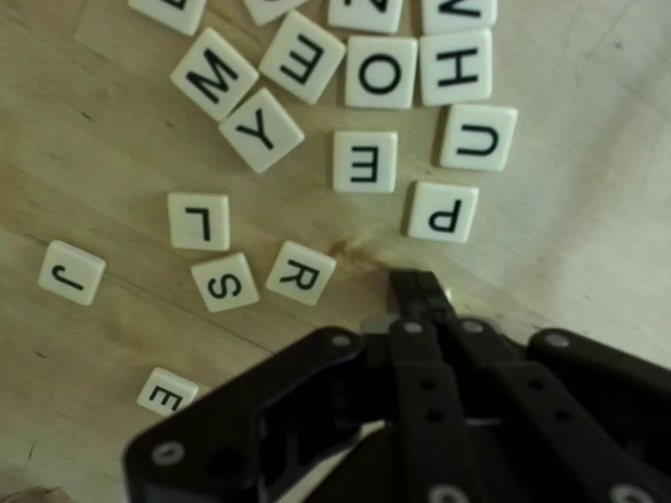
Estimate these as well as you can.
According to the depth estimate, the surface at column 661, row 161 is 0.16m from the camera.
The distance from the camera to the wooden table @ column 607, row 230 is 0.17m.
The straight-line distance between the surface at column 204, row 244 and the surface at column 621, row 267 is 0.14m.
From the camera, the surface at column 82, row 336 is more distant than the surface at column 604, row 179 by 0.03m.
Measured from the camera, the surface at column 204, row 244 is 0.17m away.
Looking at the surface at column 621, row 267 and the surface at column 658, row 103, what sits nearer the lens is the surface at column 658, row 103.
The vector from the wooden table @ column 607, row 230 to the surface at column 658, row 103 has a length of 0.04m.
